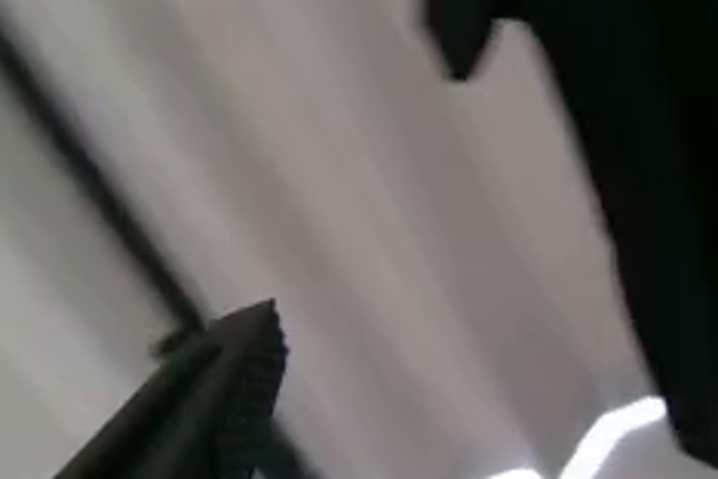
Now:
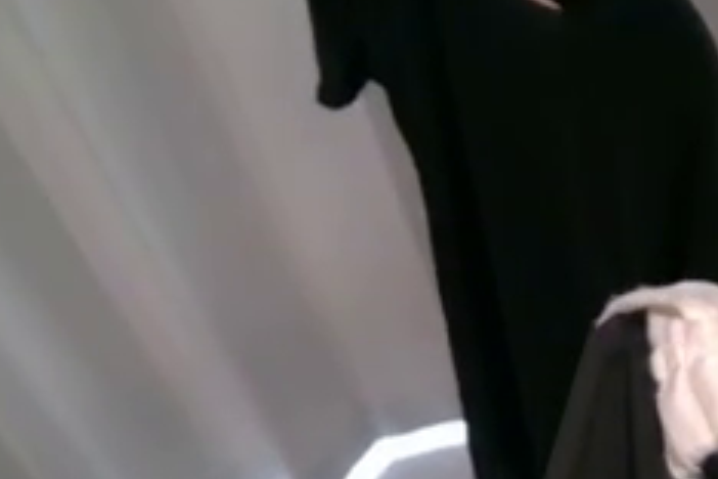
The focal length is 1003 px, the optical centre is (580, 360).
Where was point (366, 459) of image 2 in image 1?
[594, 432]
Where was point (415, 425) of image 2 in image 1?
[634, 396]
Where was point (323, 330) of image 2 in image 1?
[549, 298]
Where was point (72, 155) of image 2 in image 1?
[312, 140]
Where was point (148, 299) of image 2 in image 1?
[387, 278]
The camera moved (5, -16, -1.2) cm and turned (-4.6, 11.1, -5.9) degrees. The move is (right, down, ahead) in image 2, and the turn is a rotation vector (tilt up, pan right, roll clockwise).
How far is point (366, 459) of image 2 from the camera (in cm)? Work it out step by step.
Same point in image 1: (594, 432)
Lens distortion: small
Without the rotation = (594, 432) rotated by (4.6, -11.1, 5.9) degrees = (395, 343)
Shift in y = 343 − 459 = -116 px
Pixels from centre = 343 − 360 = -17 px
Depth = (focal length × move down − pixels from centre × move ahead) / shift = (1003 × (-16) − (-17) × (-1.2)) / (-116) = (-16048 − 20.4) / (-116) = -16068.4 / (-116) = 138.5 cm
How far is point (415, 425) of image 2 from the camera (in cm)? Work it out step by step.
Same point in image 1: (634, 396)
Lens distortion: small
Without the rotation = (634, 396) rotated by (4.6, -11.1, 5.9) degrees = (439, 311)
Shift in y = 311 − 425 = -114 px
Pixels from centre = 311 − 360 = -49 px
Depth = (focal length × move down − pixels from centre × move ahead) / shift = (1003 × (-16) − (-49) × (-1.2)) / (-114) = (-16048 − 58.8) / (-114) = -16106.8 / (-114) = 141.3 cm
